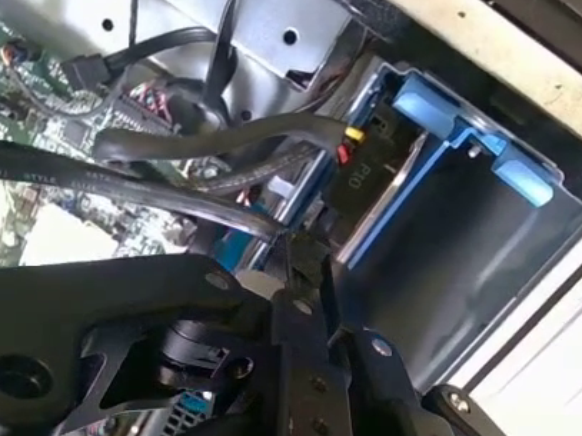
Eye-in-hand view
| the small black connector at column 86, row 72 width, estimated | 2.0 centimetres |
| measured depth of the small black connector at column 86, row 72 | 25.6 centimetres |
